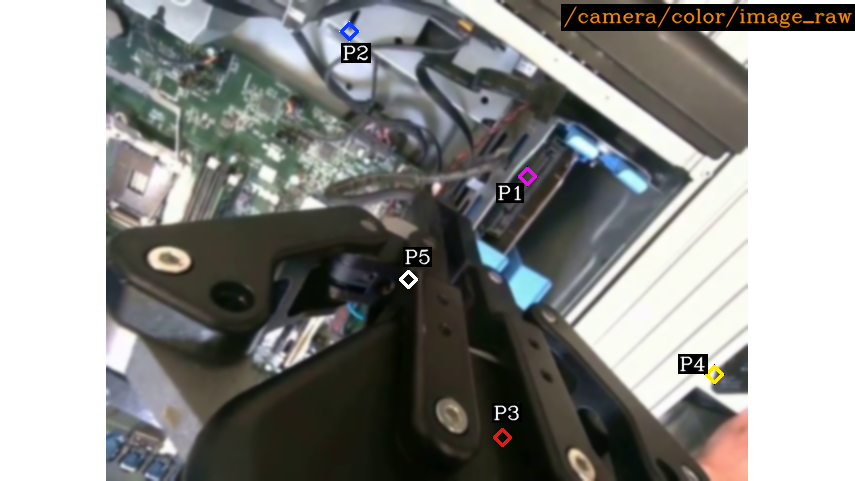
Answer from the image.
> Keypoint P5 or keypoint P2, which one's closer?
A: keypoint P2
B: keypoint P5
B: keypoint P5
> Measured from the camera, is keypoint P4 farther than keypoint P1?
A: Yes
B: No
A: Yes
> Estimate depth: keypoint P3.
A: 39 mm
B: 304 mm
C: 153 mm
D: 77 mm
D: 77 mm
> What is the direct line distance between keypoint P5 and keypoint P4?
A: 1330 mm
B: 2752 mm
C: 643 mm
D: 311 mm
C: 643 mm
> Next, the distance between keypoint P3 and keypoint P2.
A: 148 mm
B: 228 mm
B: 228 mm
